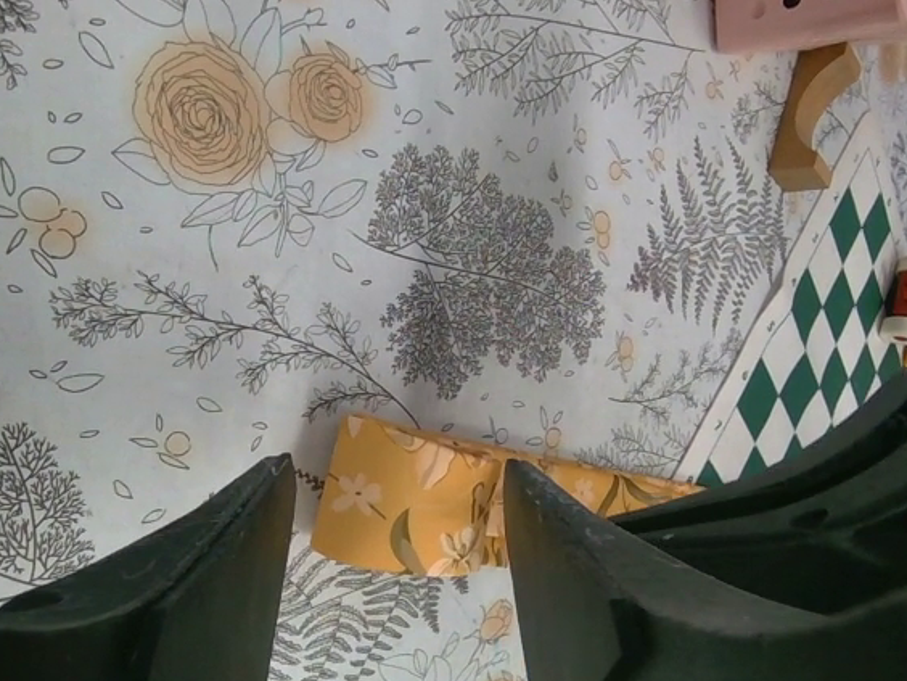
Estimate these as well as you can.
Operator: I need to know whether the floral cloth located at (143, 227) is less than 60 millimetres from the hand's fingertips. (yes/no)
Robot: no
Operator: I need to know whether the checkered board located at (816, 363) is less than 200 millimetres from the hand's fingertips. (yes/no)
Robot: no
